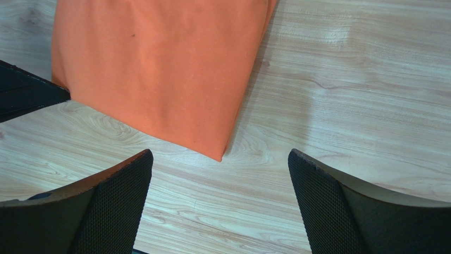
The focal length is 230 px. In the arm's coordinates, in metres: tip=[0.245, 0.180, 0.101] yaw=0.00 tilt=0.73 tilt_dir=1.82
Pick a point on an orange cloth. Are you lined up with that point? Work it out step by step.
Orange cloth: at (154, 57)
Where the gripper would land if lowered vertically: (241, 127)
Error right in the image: about -0.087 m
Error up in the image: about 0.072 m
Image right, in the arm's axes = (cos(yaw), sin(yaw)) = (cos(0.00), sin(0.00)) = (1.000, 0.000)
Image up, in the arm's axes = (-sin(yaw), cos(yaw)) = (0.000, 1.000)
Move = error right * image right + error up * image up = -0.087 * (1.000, 0.000) + 0.072 * (0.000, 1.000) = (-0.087, 0.072) m
Target = tip + move = (0.245, 0.180) + (-0.087, 0.072) = (0.158, 0.252) m
Length of the move = sqrt((-0.087)^2 + 0.072^2) = 0.113 m
Lined up (within 0.02 m)? 0.113 >= 0.02, so no
